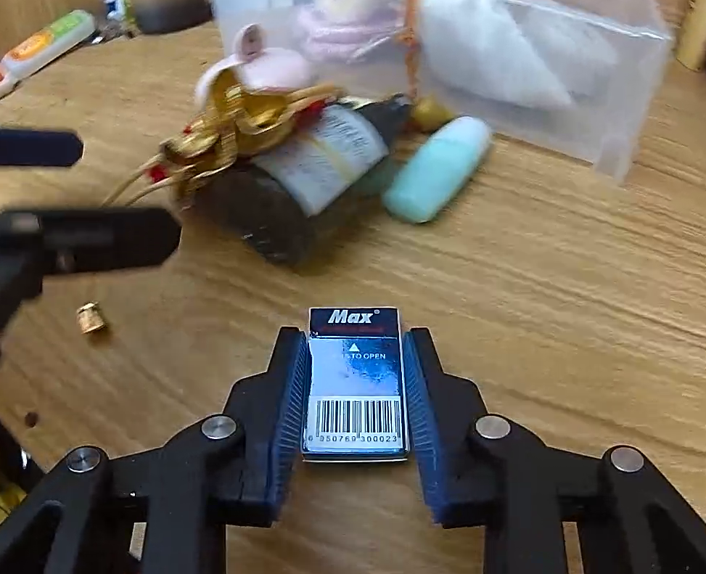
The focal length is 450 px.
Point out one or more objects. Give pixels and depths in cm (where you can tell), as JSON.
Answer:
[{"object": "small staple box", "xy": [355, 384], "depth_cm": 11.5}, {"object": "tabletop", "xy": [610, 301], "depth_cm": 14.4}, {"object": "clear bin", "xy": [633, 91]}]

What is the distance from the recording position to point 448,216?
174 millimetres

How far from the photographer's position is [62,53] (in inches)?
13.20

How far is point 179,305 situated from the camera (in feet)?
0.491

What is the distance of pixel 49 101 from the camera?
0.271 meters

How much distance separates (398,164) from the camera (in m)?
0.196

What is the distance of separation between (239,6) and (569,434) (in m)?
0.264

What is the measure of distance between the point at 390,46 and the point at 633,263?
152mm

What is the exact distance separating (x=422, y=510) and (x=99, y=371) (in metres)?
0.109

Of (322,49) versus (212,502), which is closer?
(212,502)

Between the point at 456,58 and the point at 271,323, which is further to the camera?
the point at 456,58

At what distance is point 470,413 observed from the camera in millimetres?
84

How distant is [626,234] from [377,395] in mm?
130

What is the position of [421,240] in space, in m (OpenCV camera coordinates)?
(0.026, -0.017, 0.166)

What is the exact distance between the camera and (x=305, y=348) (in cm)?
11.2

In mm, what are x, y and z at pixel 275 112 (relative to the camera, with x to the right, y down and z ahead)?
(-23, -51, 123)

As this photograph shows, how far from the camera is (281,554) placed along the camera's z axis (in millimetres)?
99

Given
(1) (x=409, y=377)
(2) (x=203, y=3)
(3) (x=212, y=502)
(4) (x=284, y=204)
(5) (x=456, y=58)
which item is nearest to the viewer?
(3) (x=212, y=502)
